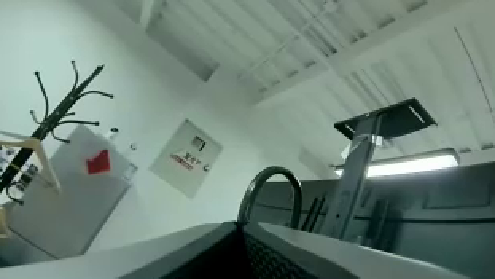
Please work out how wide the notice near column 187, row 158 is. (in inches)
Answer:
Approx. 18.1in.
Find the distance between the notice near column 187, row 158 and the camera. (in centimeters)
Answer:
Approx. 213.9cm.
